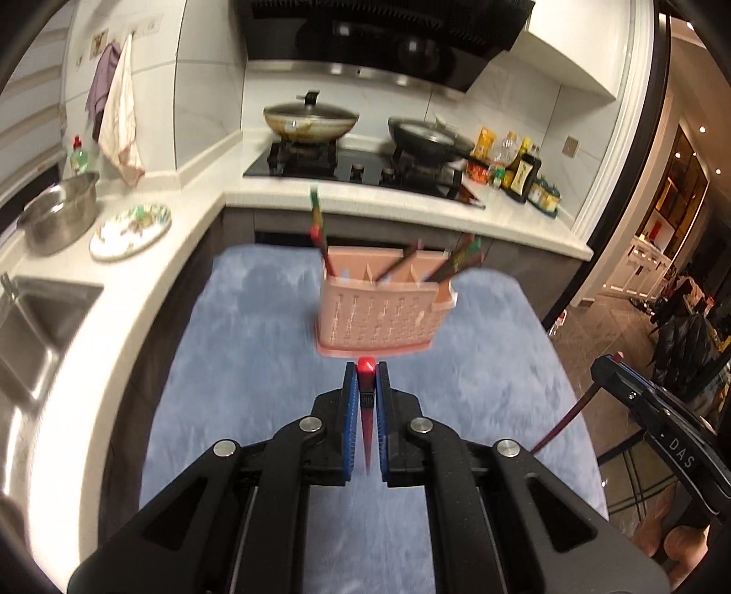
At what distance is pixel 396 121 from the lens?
2.829 feet

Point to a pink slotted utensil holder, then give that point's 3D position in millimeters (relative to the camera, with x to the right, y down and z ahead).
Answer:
(384, 304), at (22, 9, 342)

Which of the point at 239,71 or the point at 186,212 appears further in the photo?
the point at 239,71

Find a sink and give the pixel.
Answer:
(32, 329)

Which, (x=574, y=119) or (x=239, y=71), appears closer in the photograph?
(x=239, y=71)

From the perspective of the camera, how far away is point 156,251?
0.41 m

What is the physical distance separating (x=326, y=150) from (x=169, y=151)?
53.7cm

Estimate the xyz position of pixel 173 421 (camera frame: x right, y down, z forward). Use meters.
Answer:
(-0.250, 0.162, 0.276)

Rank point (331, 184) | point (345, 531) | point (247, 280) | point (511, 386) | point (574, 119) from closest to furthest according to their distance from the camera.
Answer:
point (345, 531), point (511, 386), point (247, 280), point (331, 184), point (574, 119)

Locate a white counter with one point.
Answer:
(92, 329)

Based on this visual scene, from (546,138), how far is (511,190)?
1.553 feet

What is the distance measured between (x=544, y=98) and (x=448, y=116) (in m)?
0.56

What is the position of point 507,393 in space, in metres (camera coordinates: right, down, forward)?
(0.234, 0.160, 0.405)

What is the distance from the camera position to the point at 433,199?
792 millimetres

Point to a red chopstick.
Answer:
(367,402)

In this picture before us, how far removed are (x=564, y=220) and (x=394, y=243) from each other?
859 millimetres

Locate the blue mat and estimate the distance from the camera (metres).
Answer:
[256,366], 0.367 metres

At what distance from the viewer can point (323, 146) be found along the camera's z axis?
0.87 m

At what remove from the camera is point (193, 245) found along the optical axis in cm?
48.7

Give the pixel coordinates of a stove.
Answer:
(357, 165)

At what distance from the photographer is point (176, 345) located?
1.479 feet

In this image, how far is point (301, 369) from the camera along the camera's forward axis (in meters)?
0.38

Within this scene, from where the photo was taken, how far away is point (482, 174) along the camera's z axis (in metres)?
1.05
